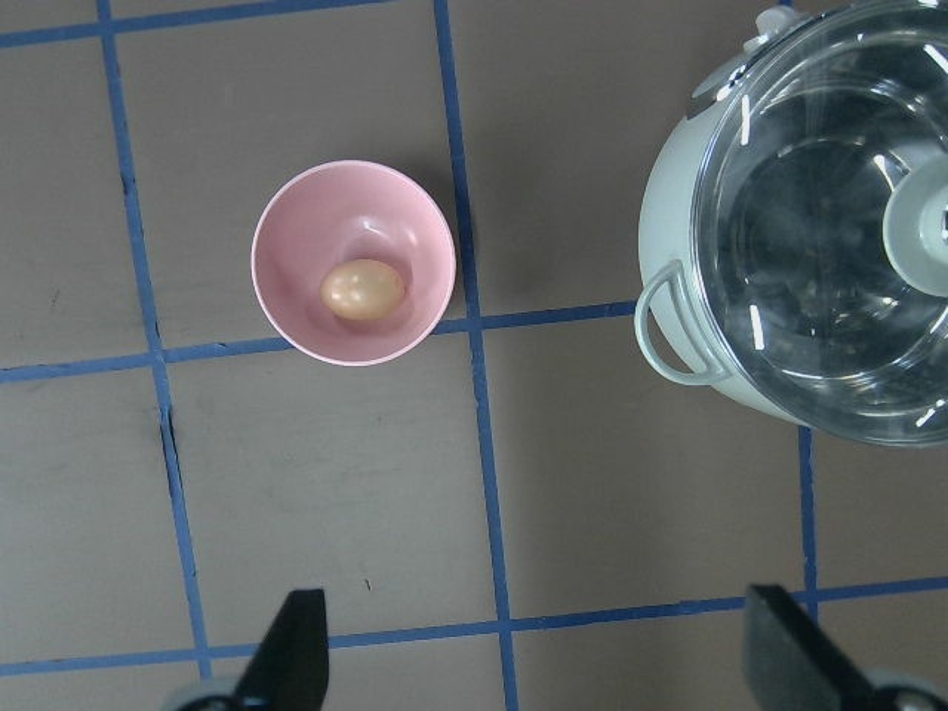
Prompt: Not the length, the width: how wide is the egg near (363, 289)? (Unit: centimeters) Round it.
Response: approximately 6 centimeters

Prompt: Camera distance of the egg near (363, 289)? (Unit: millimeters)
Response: approximately 472 millimeters

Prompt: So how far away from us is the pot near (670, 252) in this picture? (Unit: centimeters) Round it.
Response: approximately 40 centimeters

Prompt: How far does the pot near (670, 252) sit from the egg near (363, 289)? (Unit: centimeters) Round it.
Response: approximately 20 centimeters

